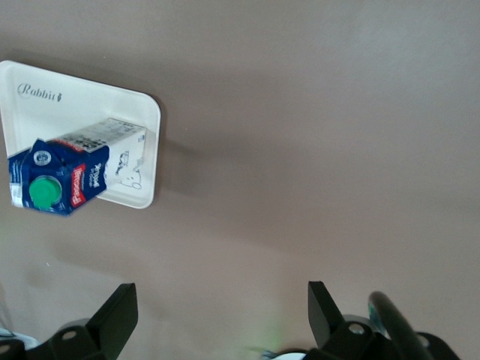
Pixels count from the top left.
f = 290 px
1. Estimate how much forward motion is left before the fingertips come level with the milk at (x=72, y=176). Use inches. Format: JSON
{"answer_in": 7.6}
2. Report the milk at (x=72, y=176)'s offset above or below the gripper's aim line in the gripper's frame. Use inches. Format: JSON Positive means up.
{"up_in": 1.7}
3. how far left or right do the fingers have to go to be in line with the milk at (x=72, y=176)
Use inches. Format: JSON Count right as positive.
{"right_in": -7.6}
